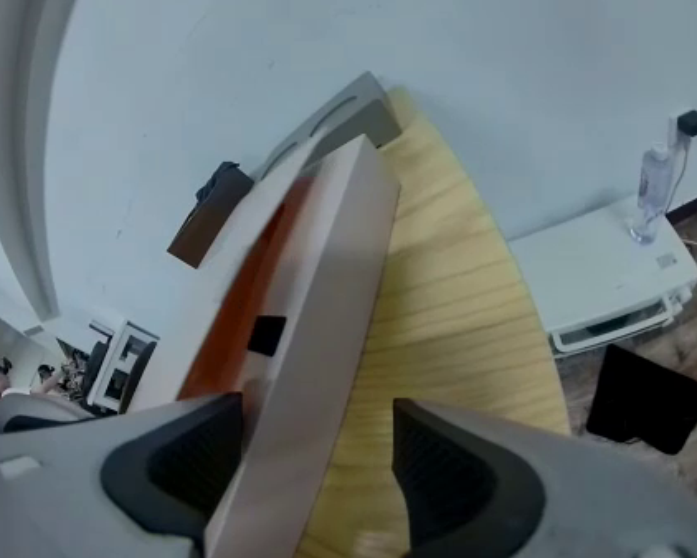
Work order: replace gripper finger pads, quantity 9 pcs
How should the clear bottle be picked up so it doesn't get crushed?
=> Grip its sides gently, keeping it upright.
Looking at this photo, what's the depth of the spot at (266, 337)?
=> about 11.1 cm
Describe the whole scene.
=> A gripper with two dark-padded fingers is held over a light wooden surface, close to a long white box-like object with an orange-brown interior. A grey object sits behind it near a pale wall. To the right, a clear bottle stands on a low white surface, with a black object below it.
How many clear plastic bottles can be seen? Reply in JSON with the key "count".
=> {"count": 1}
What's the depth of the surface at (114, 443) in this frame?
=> about 3.5 cm
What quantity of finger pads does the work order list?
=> 9 pcs
